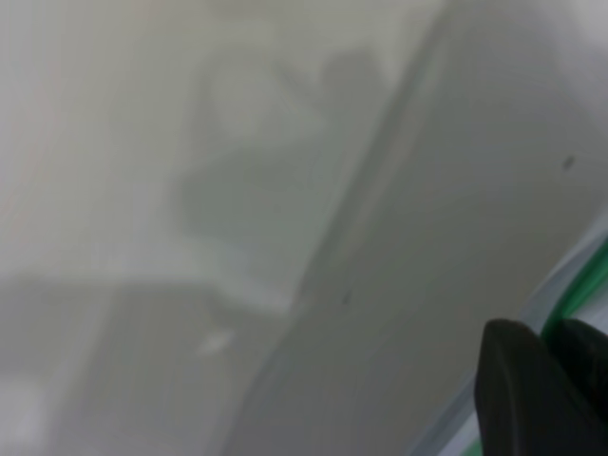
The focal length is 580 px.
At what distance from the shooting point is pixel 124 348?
0.23m

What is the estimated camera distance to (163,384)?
0.23 metres

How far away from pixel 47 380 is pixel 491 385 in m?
0.17

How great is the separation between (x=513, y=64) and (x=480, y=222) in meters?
0.09

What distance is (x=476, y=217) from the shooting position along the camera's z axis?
11.26 inches

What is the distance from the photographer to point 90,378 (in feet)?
0.73

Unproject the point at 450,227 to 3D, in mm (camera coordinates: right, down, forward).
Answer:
(68, -4, 281)

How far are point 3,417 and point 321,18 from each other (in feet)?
0.70

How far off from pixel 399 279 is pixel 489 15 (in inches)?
5.85

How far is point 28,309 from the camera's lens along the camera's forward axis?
21.8cm

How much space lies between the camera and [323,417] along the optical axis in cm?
25.0

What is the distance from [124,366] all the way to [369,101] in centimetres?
16.0

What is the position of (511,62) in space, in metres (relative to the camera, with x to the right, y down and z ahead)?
(0.105, -0.090, 0.306)

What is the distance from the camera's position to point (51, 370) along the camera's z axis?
0.22 metres

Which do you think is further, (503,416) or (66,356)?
(66,356)

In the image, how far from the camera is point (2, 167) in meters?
0.22

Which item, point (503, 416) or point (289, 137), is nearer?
point (503, 416)

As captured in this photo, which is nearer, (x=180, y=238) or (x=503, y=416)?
(x=503, y=416)

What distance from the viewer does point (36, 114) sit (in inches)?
9.01

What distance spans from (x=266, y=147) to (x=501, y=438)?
175 mm

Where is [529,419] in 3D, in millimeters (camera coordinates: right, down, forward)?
(33, 28, 90)
